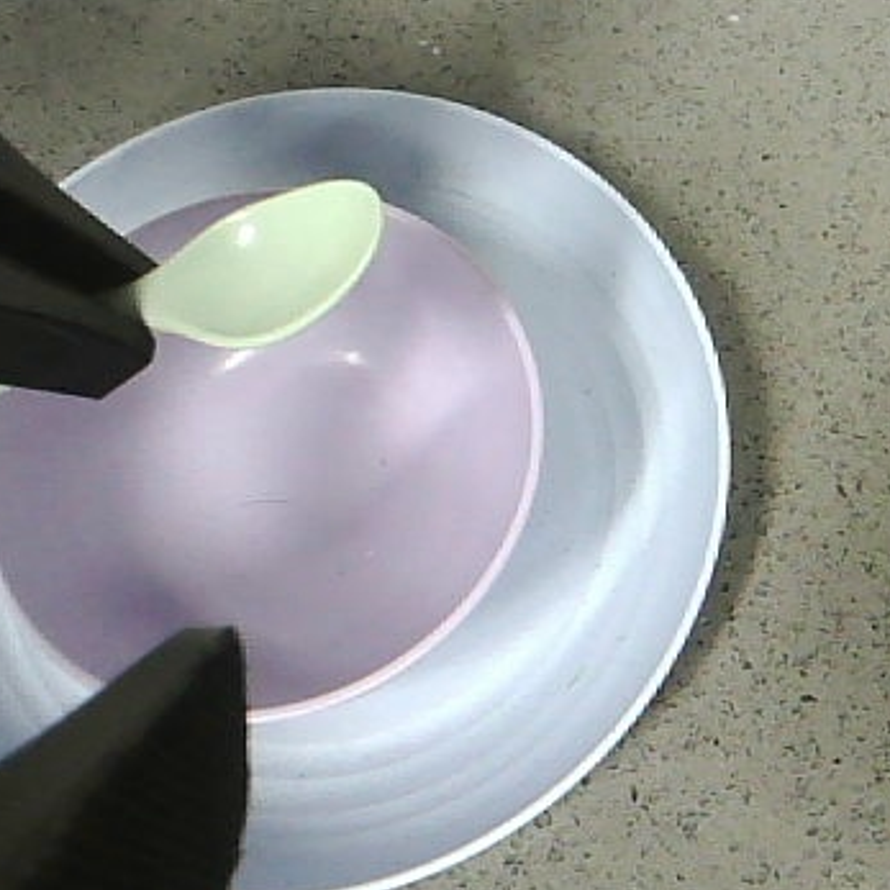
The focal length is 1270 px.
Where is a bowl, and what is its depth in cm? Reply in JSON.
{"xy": [316, 493], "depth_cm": 34.9}
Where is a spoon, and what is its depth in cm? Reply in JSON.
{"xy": [270, 268], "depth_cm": 26.5}
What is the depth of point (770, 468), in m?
0.36
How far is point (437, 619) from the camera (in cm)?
28.9
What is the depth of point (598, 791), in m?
0.33
